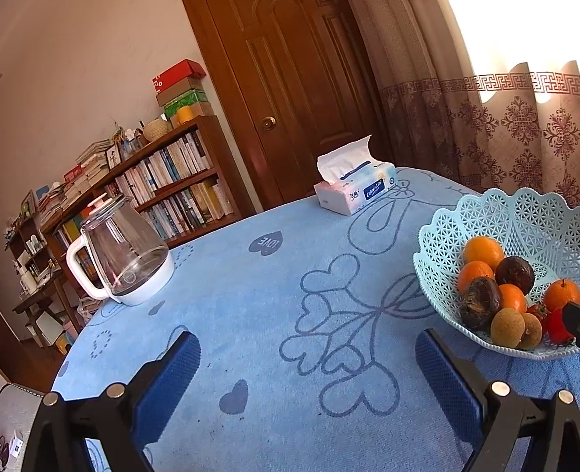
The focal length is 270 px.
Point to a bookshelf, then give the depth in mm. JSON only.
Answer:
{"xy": [157, 184], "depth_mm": 1326}

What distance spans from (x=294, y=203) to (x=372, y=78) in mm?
1071

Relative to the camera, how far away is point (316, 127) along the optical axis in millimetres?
1329

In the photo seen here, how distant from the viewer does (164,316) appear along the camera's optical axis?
36.2cm

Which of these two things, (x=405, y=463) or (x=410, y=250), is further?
(x=410, y=250)

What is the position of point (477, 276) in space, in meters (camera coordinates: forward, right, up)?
(0.182, 0.155, -0.031)

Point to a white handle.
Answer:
(73, 260)

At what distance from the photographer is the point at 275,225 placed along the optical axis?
50.4cm

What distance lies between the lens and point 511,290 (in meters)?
0.153

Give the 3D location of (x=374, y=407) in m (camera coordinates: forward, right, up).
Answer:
(0.159, 0.060, -0.124)

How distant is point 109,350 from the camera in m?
0.326

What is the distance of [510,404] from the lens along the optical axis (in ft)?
0.150

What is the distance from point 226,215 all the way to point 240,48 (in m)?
0.914

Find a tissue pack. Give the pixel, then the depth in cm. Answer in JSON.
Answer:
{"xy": [354, 184], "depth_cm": 42.4}

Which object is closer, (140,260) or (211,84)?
(140,260)

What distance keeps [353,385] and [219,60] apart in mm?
1529

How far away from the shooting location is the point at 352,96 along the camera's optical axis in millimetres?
1245

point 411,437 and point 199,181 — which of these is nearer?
point 411,437

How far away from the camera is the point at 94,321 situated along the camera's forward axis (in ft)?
1.378

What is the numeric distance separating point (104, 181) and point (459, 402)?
1693 millimetres
